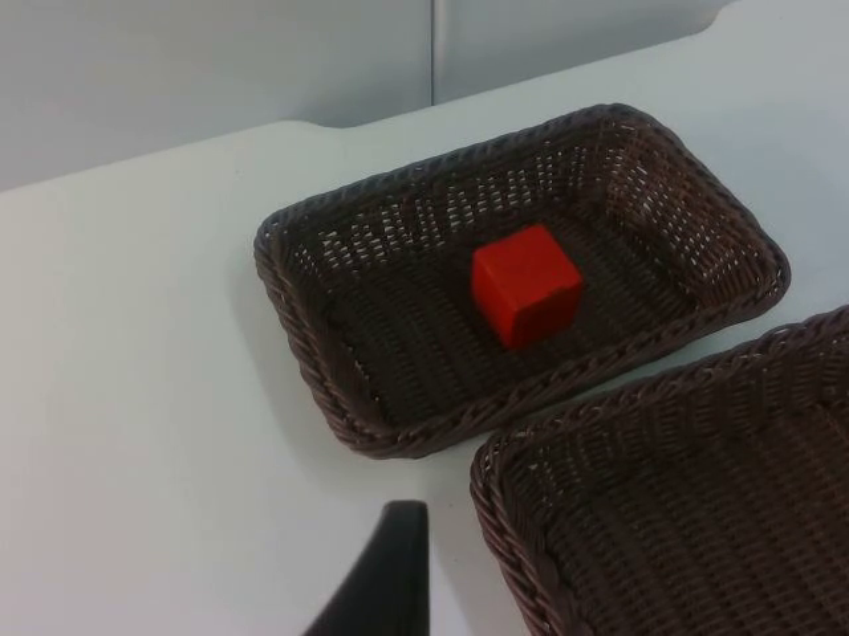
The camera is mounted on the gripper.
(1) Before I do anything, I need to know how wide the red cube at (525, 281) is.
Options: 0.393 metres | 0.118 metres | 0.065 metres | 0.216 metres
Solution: 0.065 metres
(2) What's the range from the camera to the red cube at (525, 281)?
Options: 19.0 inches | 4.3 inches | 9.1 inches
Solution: 19.0 inches
